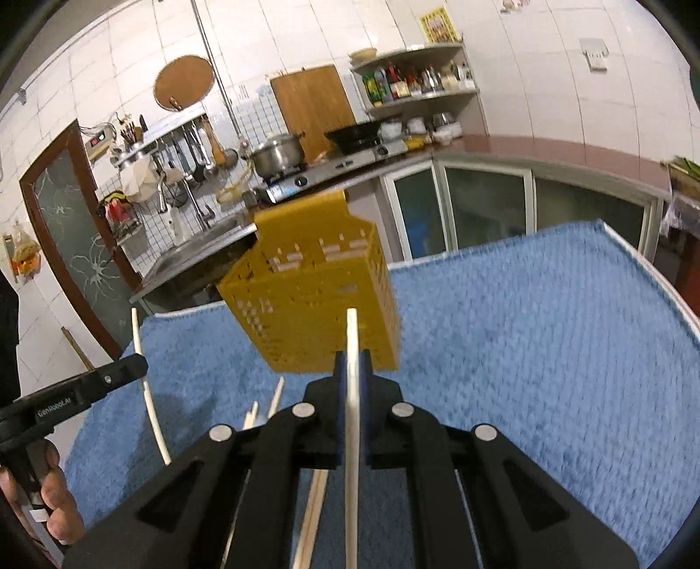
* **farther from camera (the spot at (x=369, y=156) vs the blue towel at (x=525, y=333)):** the spot at (x=369, y=156)
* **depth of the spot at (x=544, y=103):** 0.874 m
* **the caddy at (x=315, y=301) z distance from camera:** 0.227 m
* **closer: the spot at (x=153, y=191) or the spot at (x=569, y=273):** the spot at (x=569, y=273)
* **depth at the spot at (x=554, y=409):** 0.163 m
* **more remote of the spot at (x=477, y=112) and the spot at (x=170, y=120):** the spot at (x=477, y=112)
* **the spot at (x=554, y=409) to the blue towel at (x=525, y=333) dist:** 0.093 m
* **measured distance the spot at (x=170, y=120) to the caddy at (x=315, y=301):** 1.572 m
